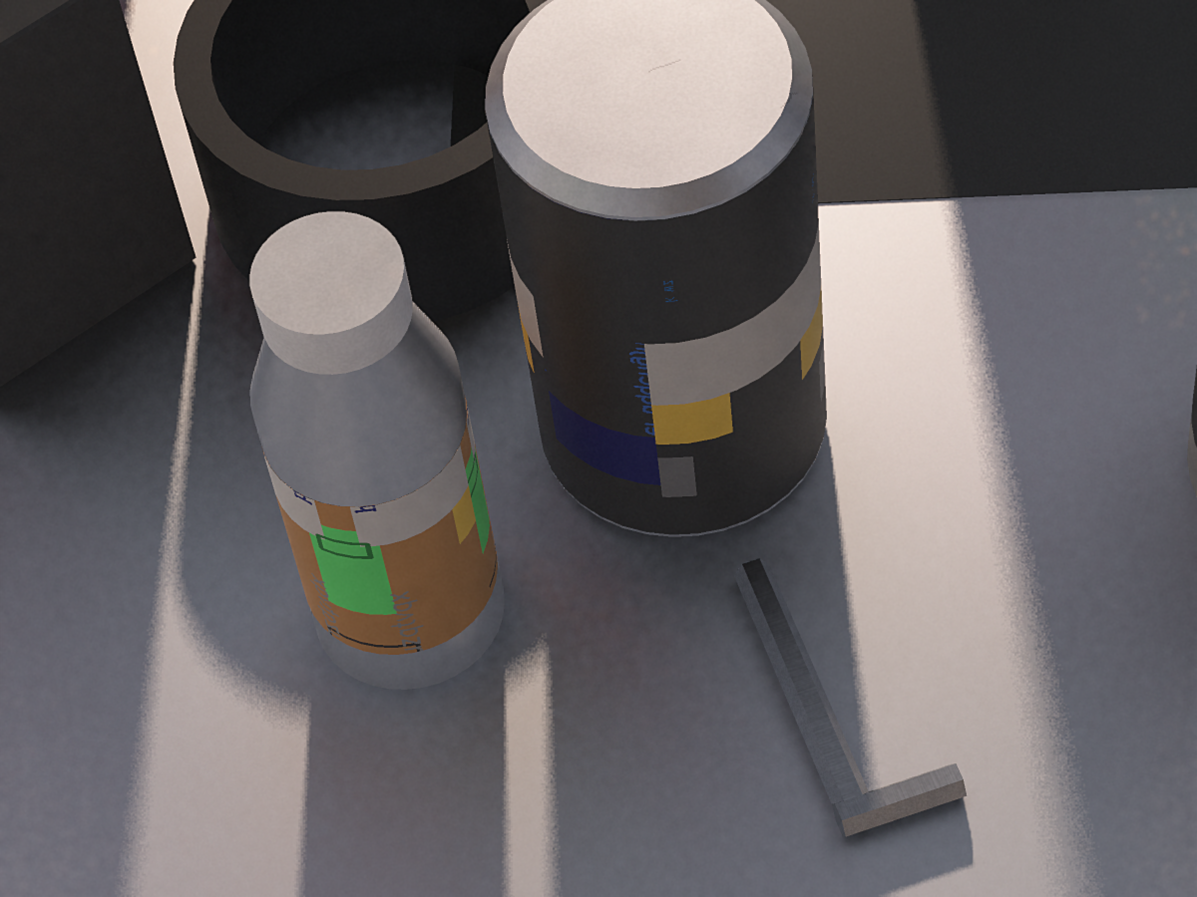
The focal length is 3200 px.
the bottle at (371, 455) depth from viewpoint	63 centimetres
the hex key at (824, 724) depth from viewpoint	68 centimetres
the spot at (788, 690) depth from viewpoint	69 centimetres
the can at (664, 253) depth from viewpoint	63 centimetres
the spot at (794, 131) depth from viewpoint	63 centimetres
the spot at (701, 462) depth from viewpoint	69 centimetres
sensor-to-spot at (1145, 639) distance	70 centimetres
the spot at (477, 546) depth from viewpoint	68 centimetres
